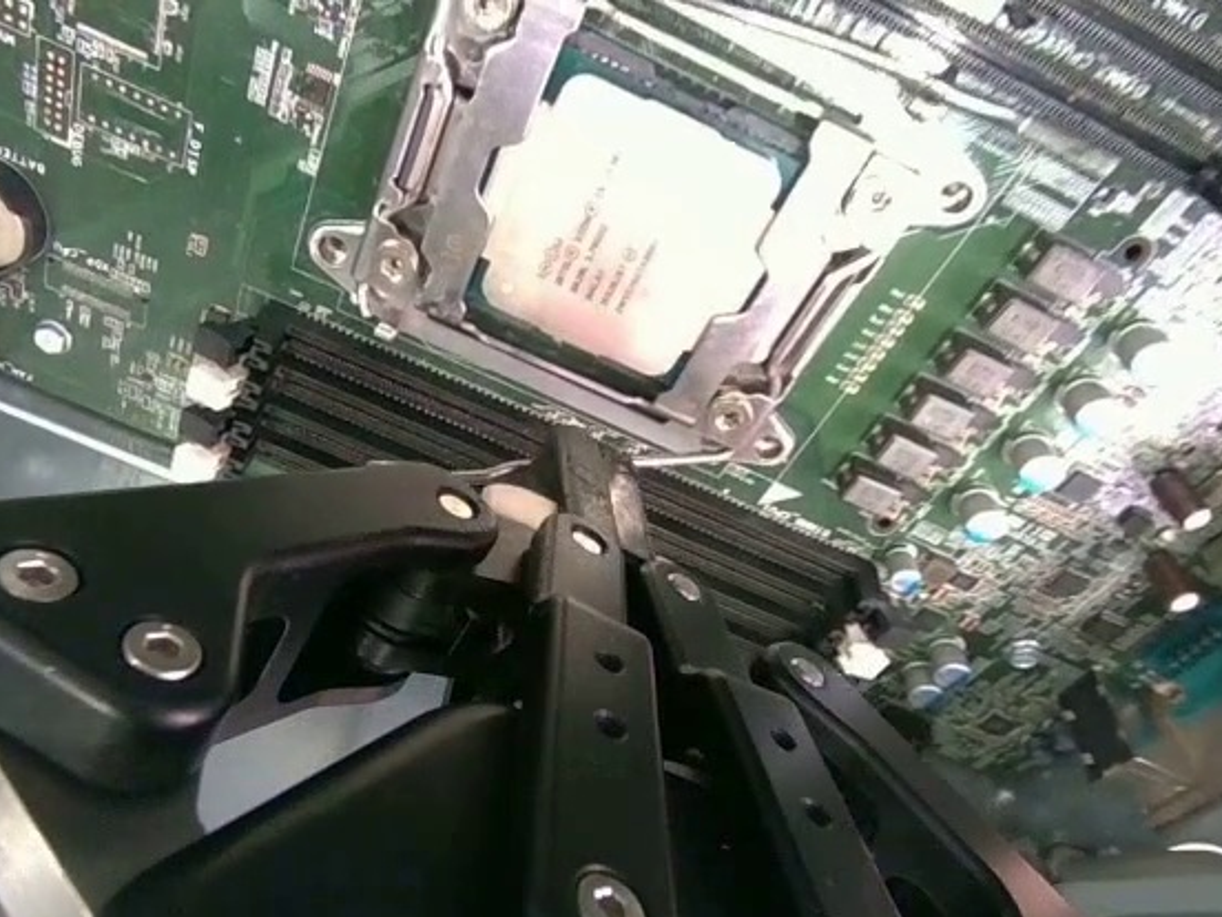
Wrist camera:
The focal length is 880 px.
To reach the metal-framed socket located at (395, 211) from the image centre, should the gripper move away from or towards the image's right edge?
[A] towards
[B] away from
B
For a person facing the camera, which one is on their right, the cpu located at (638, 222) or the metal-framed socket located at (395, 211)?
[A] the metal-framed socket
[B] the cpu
A
